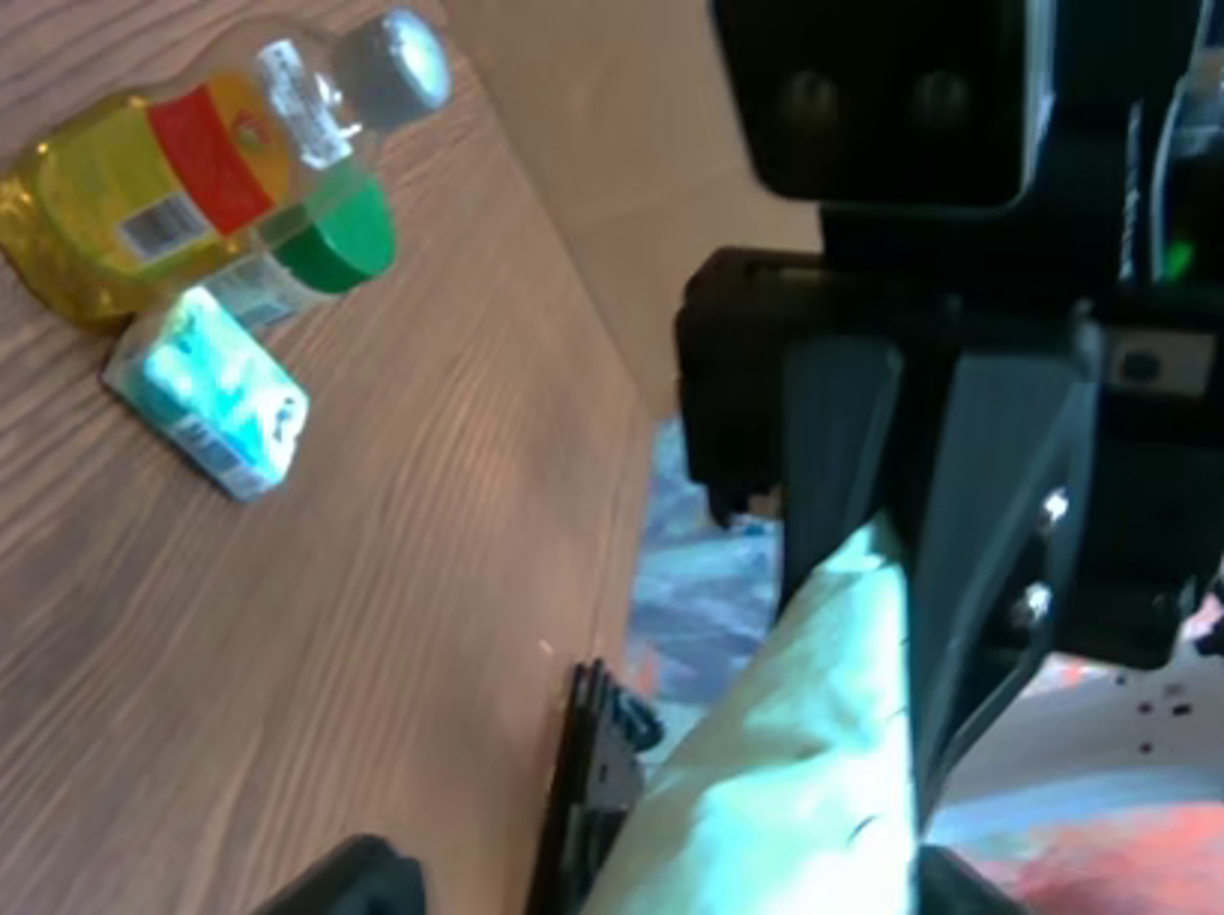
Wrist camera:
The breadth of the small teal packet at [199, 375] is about 0.050 meters.
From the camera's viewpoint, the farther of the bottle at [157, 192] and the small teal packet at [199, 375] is the small teal packet.
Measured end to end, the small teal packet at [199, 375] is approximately 0.077 meters.
